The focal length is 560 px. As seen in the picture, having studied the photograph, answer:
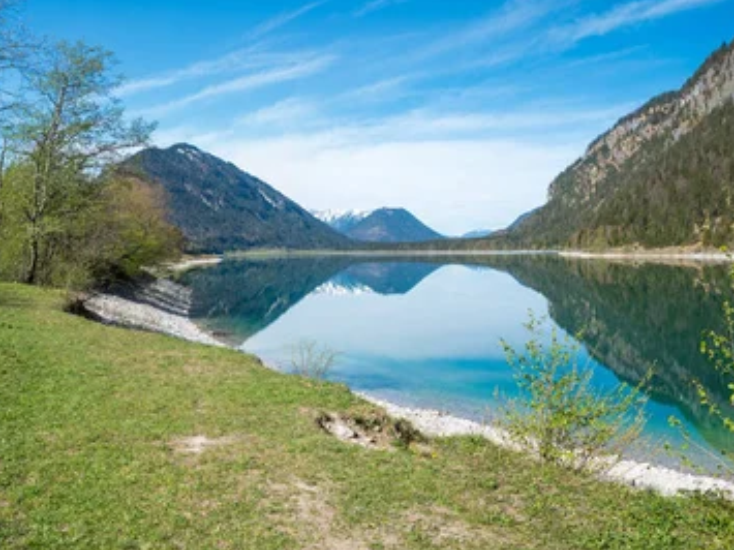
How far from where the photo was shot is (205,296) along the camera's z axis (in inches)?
2643

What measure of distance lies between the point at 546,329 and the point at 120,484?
41084mm

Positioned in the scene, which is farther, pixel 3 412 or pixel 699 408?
pixel 699 408

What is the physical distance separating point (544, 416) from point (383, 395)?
47.6 ft

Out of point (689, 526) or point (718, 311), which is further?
point (718, 311)

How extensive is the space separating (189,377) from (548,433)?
845 centimetres

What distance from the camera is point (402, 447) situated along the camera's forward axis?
11.0 meters

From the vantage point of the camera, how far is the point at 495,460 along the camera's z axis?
1034 centimetres

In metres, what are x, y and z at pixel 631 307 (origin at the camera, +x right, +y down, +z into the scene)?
(24.34, 3.02, 56.63)

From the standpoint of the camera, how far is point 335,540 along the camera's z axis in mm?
6829

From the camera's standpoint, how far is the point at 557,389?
11.1 m

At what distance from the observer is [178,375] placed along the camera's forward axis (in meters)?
14.0

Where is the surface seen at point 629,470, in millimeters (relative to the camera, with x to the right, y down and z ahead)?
(7153, 5437, 16767)

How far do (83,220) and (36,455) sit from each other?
25648mm

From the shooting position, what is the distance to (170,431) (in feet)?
32.5

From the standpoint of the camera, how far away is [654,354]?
119 feet

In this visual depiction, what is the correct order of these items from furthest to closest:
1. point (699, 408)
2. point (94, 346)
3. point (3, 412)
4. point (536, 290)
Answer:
point (536, 290) > point (699, 408) > point (94, 346) > point (3, 412)

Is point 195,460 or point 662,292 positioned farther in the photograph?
point 662,292

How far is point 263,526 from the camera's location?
22.8 ft

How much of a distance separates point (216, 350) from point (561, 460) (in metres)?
11.6

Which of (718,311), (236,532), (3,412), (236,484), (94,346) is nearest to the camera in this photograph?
(236,532)

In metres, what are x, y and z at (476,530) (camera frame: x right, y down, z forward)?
(1.34, 3.25, 7.40)

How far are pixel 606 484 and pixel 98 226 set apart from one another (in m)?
34.5
